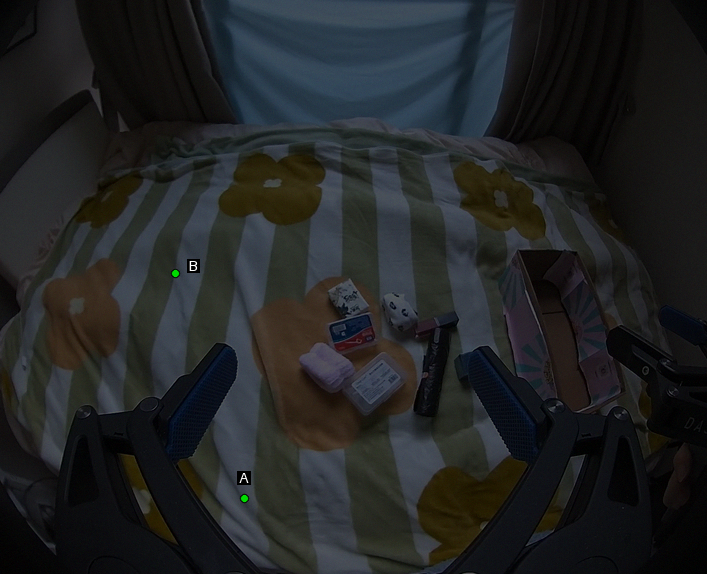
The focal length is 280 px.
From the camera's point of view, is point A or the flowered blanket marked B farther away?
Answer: Of the flowered blanket marked B and point A, the one farther from the camera is the flowered blanket marked B.
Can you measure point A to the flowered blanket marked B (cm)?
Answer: The 3D distance between point A and the flowered blanket marked B comes to 43.2 cm.
